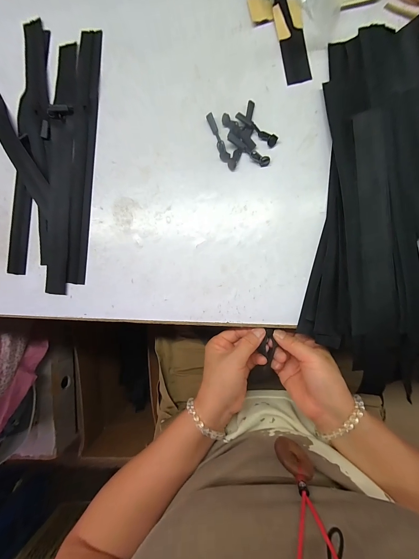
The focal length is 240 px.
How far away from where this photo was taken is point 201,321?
0.32 m

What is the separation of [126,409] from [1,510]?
2.295 feet

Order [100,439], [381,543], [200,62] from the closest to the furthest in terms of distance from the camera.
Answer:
1. [381,543]
2. [200,62]
3. [100,439]

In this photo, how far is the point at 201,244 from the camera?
0.32 meters

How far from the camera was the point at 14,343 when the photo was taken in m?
0.57

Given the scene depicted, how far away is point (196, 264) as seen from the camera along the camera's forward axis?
1.052ft

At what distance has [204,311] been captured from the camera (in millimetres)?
317

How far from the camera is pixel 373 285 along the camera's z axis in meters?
0.28

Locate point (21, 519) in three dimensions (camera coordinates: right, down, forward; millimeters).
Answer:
(-835, 1066, 1054)

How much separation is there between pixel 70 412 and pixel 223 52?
3.040ft

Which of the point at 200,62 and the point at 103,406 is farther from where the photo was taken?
the point at 103,406

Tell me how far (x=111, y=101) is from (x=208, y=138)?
0.494 ft

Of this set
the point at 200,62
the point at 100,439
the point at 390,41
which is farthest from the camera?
the point at 100,439

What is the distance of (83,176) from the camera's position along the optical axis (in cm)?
33.7

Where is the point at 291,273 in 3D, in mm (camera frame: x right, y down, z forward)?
(105, -8, 305)

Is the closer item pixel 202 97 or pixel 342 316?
pixel 342 316

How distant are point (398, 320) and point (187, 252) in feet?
0.87

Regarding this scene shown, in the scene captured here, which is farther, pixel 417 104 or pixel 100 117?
pixel 100 117

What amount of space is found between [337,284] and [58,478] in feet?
5.65

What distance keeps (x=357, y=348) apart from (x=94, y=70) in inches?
20.14

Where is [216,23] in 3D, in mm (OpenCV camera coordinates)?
(9, -342, 317)

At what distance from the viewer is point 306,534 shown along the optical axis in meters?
0.16

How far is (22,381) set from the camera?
57.2cm
